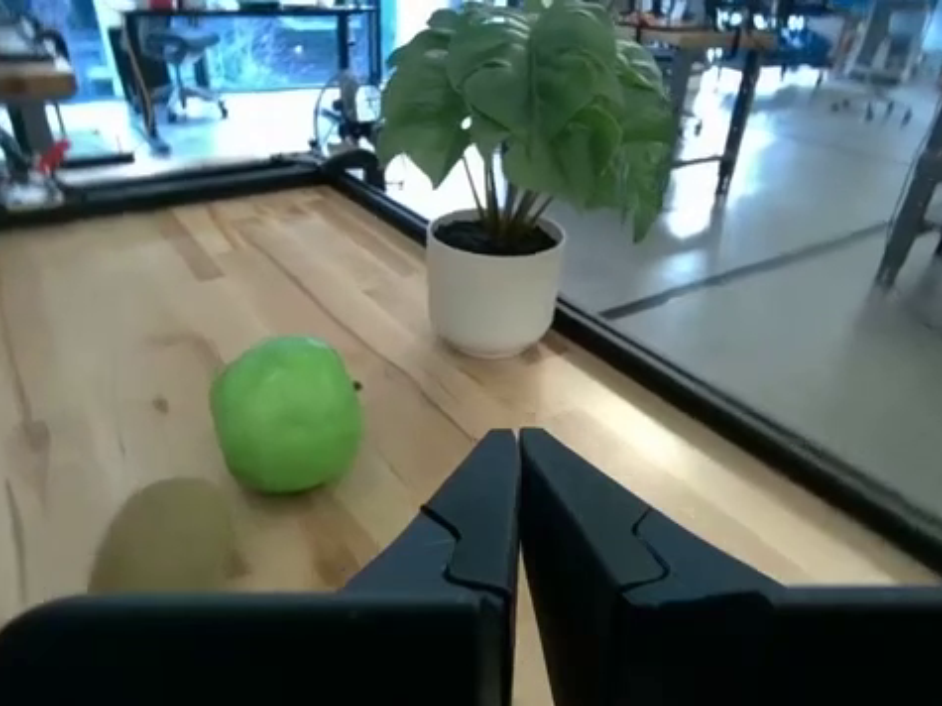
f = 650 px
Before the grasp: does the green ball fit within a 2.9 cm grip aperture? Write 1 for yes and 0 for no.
0
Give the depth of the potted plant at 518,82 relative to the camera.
31.9 cm
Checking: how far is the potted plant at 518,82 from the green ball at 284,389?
18.8 cm
